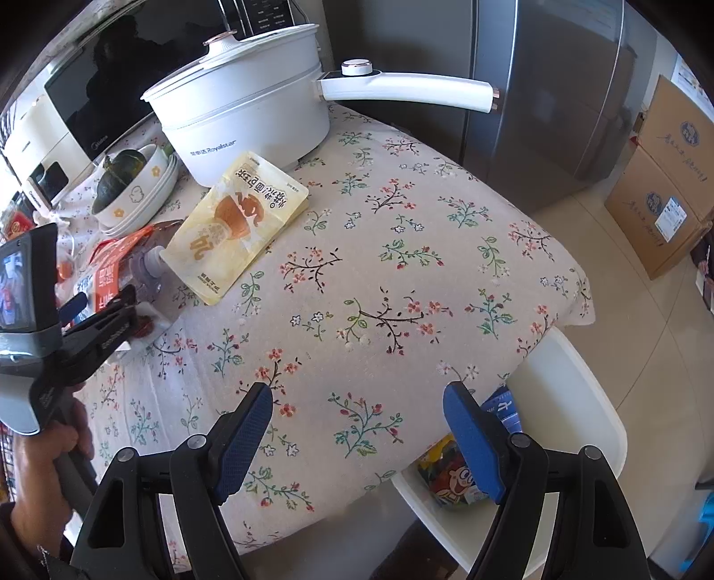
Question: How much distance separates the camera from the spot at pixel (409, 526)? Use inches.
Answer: The camera is 15.0 inches from the spot at pixel (409, 526).

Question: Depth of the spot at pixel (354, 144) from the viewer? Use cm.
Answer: Depth: 31.9 centimeters.

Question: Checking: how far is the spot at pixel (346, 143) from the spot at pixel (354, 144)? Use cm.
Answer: Around 1.2 centimeters.

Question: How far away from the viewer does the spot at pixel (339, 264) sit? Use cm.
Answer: Roughly 23.5 centimeters.

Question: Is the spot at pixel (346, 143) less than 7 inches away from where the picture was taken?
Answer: No

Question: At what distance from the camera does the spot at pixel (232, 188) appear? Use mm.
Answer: Its depth is about 240 millimeters.

